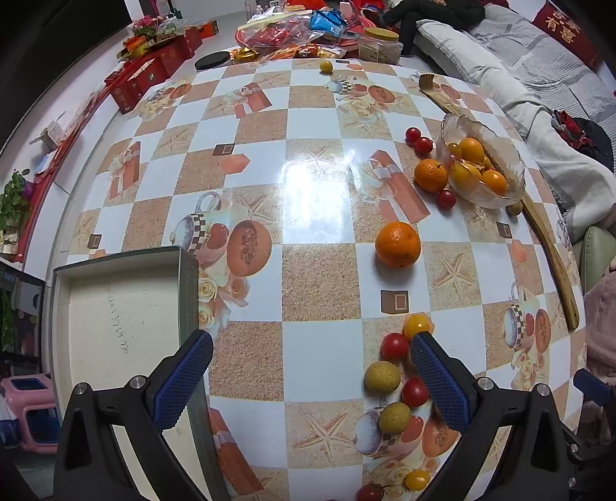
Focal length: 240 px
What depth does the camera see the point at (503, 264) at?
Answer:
19.8 centimeters
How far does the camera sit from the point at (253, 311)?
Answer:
18.7 centimeters
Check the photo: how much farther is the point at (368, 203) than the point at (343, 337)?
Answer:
3.8 centimeters
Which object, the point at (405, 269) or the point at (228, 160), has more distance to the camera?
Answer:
The point at (228, 160)
